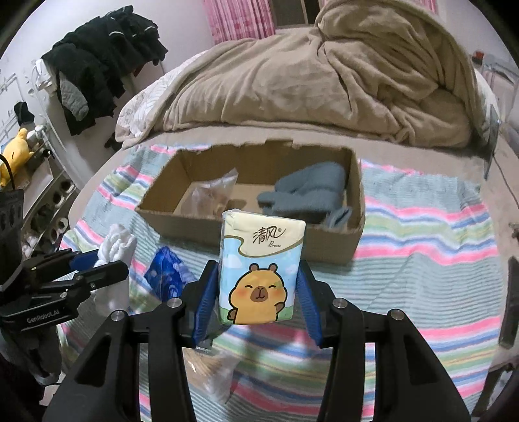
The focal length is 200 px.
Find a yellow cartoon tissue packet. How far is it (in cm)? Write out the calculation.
Pixel: (260, 248)
Opposite edges: (219, 265), (297, 271)
Apparent span = √((297 − 219)² + (271 − 265)²) = 78 px
Physical span ≈ 4.2 cm
Depth = focal length × physical span ÷ apparent span = 200 × 4.2 ÷ 78 = 10.8 cm
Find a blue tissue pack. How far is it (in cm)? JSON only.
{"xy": [168, 274], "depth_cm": 21.3}
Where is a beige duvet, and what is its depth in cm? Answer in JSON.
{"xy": [375, 69], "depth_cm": 29.0}
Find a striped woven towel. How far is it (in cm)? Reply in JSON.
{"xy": [426, 258], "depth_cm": 15.8}
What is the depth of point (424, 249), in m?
0.16
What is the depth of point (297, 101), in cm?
40.1
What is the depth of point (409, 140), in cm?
34.4
